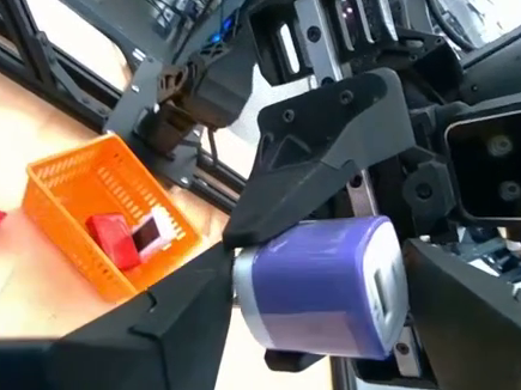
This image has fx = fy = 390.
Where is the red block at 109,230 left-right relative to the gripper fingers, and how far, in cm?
left 18.9
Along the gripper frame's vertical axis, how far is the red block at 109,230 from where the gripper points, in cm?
down 11.9
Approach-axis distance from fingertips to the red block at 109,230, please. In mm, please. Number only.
255
